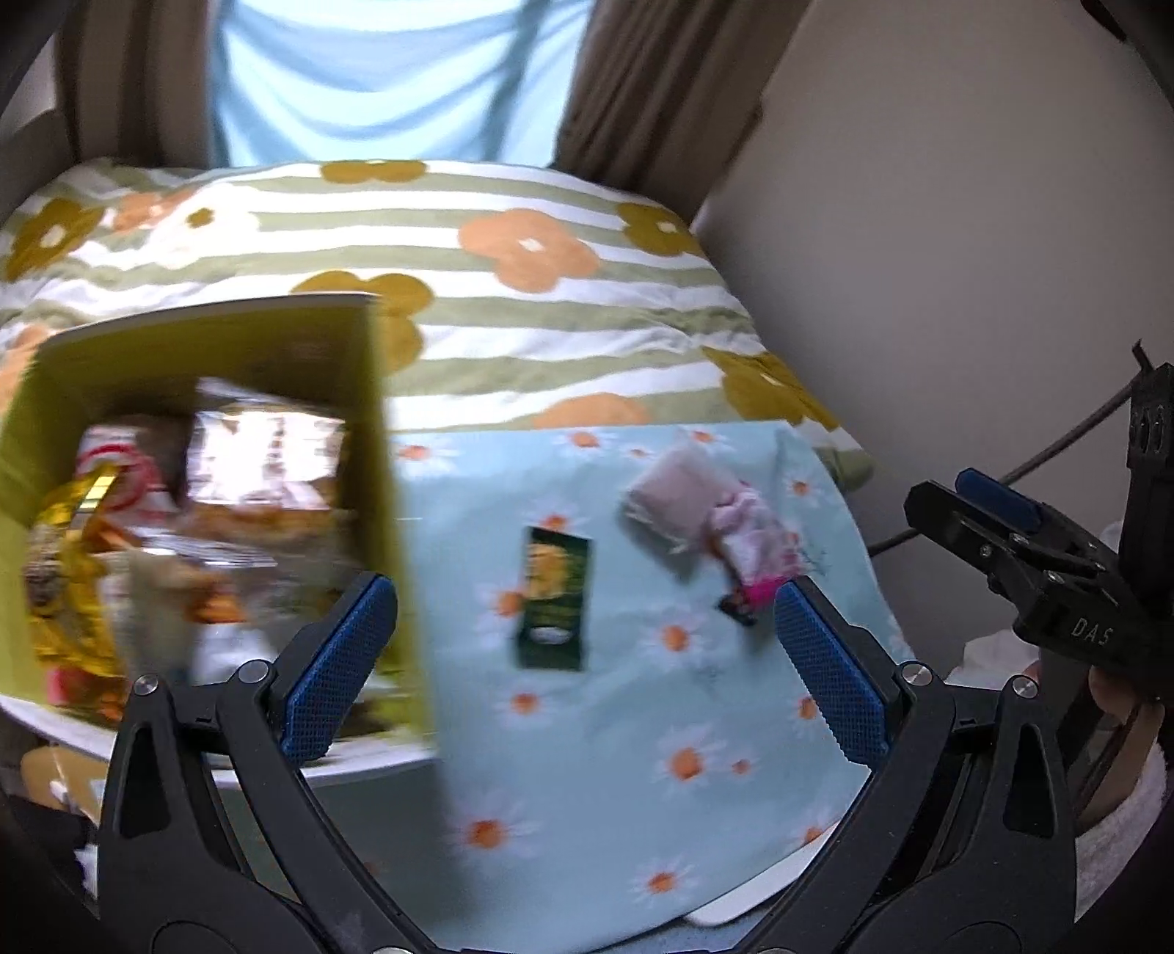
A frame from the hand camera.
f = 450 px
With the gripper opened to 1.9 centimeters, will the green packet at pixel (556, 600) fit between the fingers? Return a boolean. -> false
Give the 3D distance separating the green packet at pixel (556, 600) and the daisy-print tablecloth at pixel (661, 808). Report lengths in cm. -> about 17.4 centimeters
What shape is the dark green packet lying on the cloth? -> Rectangular
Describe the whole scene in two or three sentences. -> A gripper with blue textured pads reaches over a light blue, flower-patterned cloth on which a few small packets lie. To the left is an open yellow-green box full of wrapped items. Behind them are striped bedding with large flowers and a curtained window, and another gripper is visible at the right.
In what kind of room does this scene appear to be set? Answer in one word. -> Bedroom
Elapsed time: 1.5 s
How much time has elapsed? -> 1.5 s
